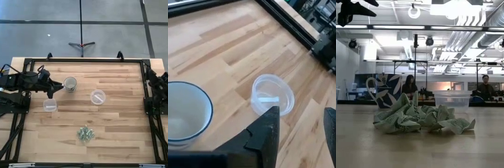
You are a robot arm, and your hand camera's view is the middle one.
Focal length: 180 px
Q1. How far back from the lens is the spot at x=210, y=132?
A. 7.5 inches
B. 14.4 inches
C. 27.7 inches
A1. B.

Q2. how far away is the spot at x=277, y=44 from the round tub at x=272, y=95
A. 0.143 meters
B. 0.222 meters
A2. B.

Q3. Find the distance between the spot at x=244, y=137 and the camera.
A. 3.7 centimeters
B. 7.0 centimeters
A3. B.

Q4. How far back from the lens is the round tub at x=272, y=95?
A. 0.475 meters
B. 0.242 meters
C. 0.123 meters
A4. A.

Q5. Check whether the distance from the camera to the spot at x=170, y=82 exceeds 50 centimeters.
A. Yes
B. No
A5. B.

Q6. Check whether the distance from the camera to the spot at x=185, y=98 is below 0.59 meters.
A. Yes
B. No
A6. A.

